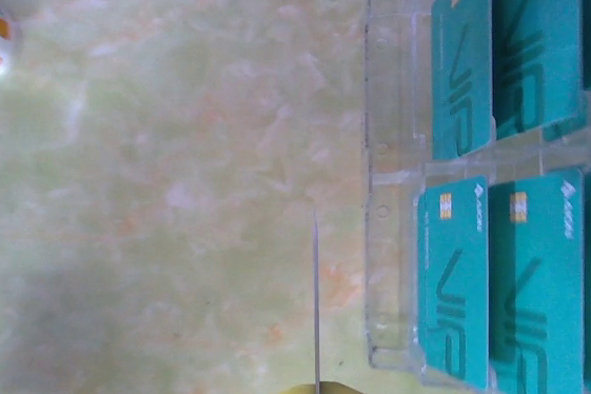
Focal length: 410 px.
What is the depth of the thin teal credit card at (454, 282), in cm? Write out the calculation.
True span ≈ 8.5 cm
Edge pixels: (454, 182), (454, 377)
Span in pixels = 377 - 182 = 195 px
Distance = focal length · true span / span in pixels = 410 · 8.5 / 195 = 17.9 cm
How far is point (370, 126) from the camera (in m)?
0.241
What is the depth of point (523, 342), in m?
0.155
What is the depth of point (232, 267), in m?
0.257
